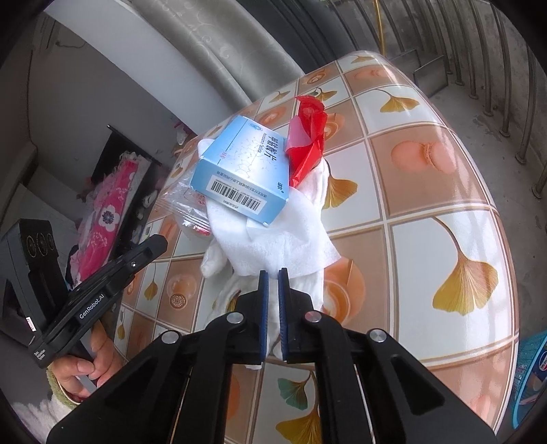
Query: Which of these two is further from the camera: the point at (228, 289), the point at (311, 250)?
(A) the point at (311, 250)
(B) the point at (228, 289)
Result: (B)
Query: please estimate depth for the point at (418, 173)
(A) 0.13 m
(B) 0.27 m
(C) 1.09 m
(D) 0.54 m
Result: (A)
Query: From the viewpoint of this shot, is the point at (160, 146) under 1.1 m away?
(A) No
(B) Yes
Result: (A)
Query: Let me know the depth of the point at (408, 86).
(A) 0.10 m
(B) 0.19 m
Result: (B)
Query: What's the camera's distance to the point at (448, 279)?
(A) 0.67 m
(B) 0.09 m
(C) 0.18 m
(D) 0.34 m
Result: (B)
